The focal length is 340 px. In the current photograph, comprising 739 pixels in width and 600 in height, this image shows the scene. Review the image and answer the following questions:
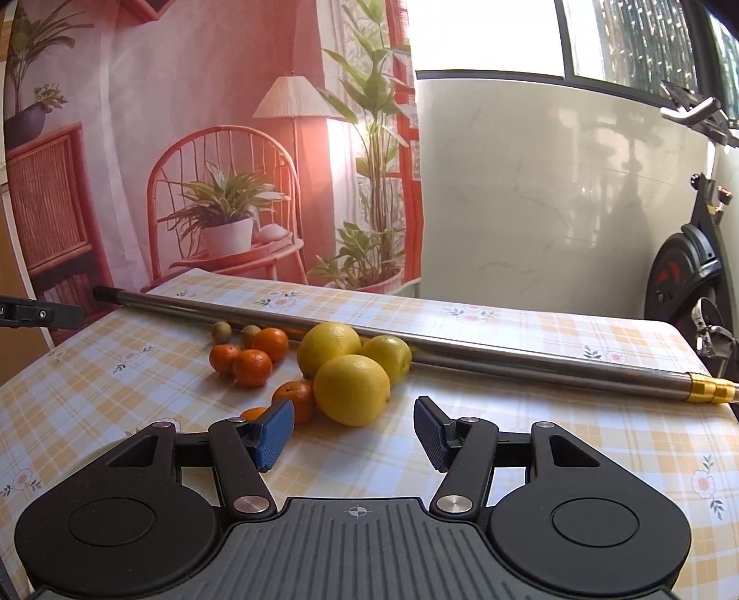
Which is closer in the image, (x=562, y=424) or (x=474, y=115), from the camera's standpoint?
(x=562, y=424)

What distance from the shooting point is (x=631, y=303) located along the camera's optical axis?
110.3 cm

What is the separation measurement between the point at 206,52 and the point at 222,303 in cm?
64.1

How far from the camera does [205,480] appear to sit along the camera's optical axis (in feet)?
0.676

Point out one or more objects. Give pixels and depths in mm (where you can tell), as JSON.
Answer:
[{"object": "long steel pole", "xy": [462, 346], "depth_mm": 311}, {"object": "tangerine", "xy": [296, 399]}]

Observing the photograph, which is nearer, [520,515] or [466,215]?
[520,515]

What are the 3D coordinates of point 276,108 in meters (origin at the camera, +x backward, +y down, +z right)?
(-0.754, -0.556, -0.198)

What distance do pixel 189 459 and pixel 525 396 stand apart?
0.280 m

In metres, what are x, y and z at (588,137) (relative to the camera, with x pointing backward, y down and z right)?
(-0.927, -0.695, 0.879)

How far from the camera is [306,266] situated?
0.995 m

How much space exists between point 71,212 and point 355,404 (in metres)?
0.751

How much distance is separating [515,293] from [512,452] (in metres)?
1.394

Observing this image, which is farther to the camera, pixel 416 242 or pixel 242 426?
pixel 416 242

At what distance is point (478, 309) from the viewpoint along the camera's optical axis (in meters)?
0.442

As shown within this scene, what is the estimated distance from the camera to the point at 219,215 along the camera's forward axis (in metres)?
0.780

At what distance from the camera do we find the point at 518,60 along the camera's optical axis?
0.979m

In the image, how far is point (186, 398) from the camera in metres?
0.312

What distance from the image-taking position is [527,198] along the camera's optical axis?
3.740ft
